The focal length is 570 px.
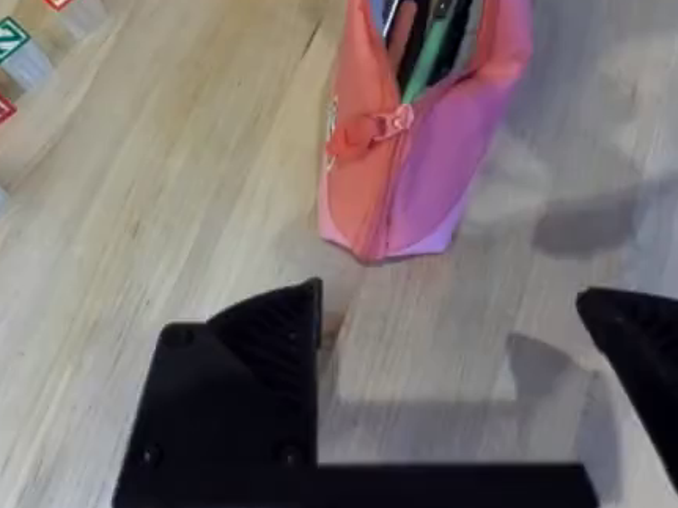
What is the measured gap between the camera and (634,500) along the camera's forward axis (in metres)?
0.292

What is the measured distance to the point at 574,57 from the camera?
0.380 m

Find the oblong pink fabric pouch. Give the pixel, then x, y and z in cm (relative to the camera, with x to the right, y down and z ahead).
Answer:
(428, 128), at (4.3, -6.1, 28.2)

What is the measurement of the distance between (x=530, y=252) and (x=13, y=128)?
1.166 ft

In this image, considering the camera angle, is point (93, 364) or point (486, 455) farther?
point (93, 364)

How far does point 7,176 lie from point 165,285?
143 mm

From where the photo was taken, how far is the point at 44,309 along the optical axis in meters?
0.350

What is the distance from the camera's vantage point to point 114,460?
1.039 feet

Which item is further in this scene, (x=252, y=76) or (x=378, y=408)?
(x=252, y=76)

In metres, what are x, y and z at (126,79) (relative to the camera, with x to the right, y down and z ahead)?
(-0.149, -0.123, 0.402)

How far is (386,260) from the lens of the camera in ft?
1.128

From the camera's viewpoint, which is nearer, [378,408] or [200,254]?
[378,408]

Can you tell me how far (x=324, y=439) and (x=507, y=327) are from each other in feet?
0.393

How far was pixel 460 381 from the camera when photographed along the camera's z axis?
0.317m

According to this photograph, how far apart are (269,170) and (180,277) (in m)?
0.089

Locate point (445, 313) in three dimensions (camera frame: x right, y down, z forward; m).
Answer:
(0.061, 0.034, 0.330)

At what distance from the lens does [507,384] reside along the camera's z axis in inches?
12.41

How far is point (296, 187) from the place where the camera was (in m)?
0.364
